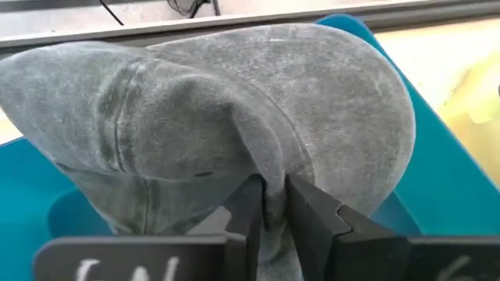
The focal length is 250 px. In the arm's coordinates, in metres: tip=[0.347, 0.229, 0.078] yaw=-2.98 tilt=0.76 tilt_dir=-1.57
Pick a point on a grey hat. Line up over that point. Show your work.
Grey hat: at (235, 117)
Going straight down, the gripper lands at: (275, 187)
Gap right in the picture ≈ -0.020 m
Gap up in the picture ≈ 0.019 m
Picture right, in the arm's axes = (cos(yaw), sin(yaw)) = (cos(-2.98), sin(-2.98)) = (-0.987, -0.161)
Picture up, in the arm's axes = (-sin(yaw), cos(yaw)) = (0.161, -0.987)
Move = gap right × picture right + gap up × picture up = -0.020 × (-0.987, -0.161) + 0.019 × (0.161, -0.987) = (0.023, -0.016) m
Target = tip + move = (0.347, 0.229) + (0.023, -0.016) = (0.370, 0.213) m
Distance to move = √(0.023² + (-0.016)²) = 0.028 m
Lined up before moving (within 0.02 m)? 0.028 ≥ 0.02, so no
